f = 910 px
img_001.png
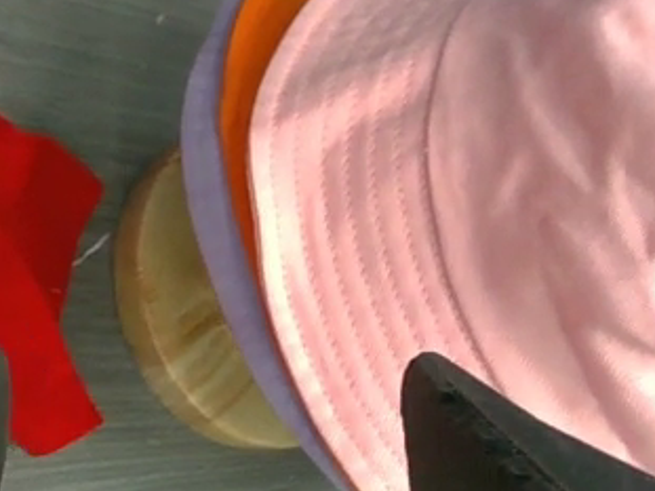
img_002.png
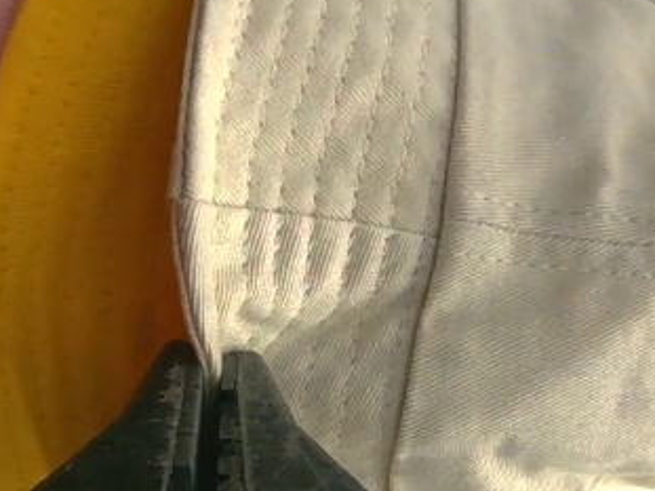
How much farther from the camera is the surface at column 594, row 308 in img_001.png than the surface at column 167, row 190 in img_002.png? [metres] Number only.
0.097

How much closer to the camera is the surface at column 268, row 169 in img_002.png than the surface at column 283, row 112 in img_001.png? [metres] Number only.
0.111

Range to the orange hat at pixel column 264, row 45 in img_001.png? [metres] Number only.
0.302

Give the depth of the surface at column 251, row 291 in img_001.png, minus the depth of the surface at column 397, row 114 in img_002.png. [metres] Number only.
0.098

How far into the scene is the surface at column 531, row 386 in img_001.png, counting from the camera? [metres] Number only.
0.259

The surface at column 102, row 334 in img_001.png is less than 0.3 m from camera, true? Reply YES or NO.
NO

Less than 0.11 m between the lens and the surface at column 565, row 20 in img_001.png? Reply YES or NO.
NO

